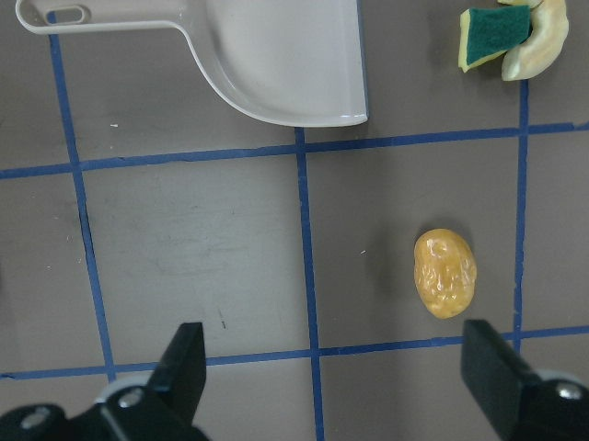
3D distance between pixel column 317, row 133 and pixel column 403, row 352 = 27.3 centimeters
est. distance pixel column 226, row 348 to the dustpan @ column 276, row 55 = 32.8 centimeters
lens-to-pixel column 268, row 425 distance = 52.0 centimeters
